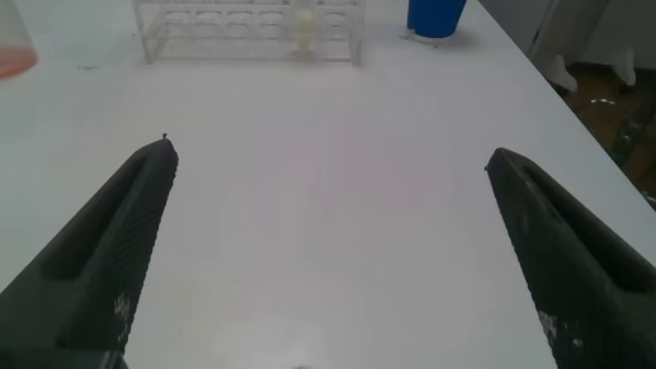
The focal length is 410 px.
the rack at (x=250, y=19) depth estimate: 436 millimeters
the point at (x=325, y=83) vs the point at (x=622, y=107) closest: the point at (x=325, y=83)
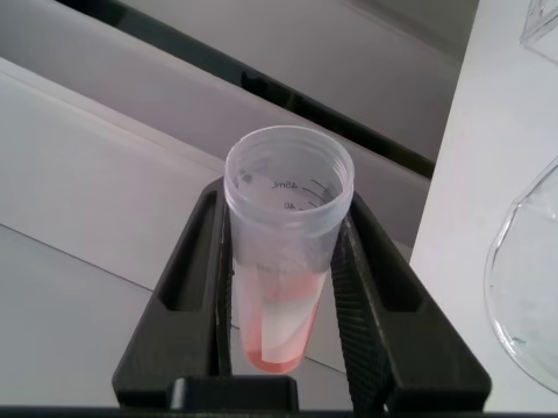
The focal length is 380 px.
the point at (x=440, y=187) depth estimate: 377 millimeters
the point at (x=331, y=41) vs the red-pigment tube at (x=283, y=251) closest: the red-pigment tube at (x=283, y=251)
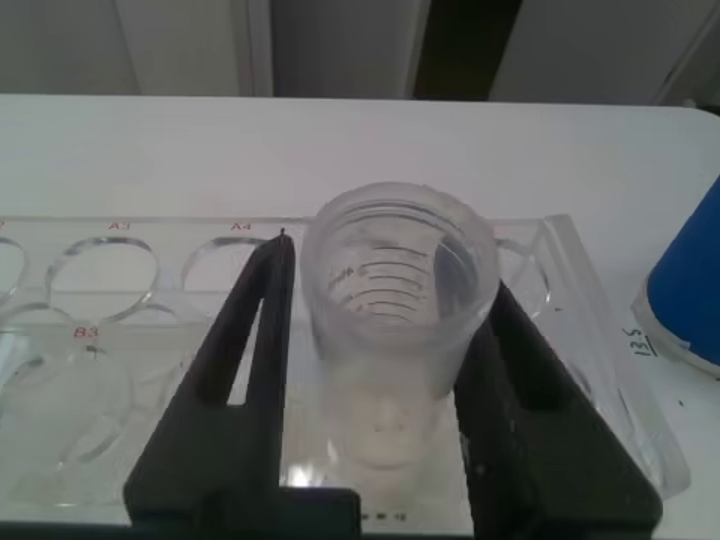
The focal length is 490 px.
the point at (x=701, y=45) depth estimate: 1142 millimeters
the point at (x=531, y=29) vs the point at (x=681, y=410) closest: the point at (x=681, y=410)
